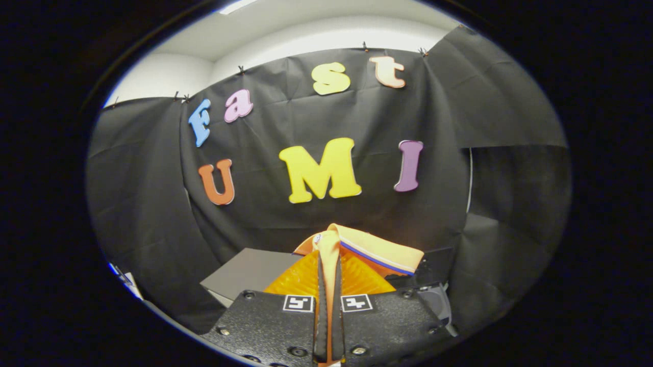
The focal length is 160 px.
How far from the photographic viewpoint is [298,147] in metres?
0.74

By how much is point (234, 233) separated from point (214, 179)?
41.7 cm

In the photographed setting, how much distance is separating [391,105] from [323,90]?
1.115 ft

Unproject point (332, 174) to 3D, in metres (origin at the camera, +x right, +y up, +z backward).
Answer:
(0.006, 0.062, -0.749)

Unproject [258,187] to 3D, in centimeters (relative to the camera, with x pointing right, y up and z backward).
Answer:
(-38.3, -0.9, -80.8)

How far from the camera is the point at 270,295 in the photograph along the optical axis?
6.4 cm

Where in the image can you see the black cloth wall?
(148,204)

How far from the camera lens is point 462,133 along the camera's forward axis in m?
0.57

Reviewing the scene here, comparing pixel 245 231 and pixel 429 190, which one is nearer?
pixel 429 190

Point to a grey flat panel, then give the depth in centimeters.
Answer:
(245,277), 38.1 centimeters

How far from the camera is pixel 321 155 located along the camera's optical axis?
0.74 meters

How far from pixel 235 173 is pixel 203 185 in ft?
1.08

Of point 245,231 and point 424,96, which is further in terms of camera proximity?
point 245,231

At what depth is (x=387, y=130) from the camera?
70.5 centimetres

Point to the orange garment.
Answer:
[357,255]

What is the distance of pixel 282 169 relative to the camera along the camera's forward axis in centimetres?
77.3

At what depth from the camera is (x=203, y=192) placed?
0.86m

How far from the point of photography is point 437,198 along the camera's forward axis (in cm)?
74.7

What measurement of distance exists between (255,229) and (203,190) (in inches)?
19.17

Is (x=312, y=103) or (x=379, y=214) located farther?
(x=379, y=214)
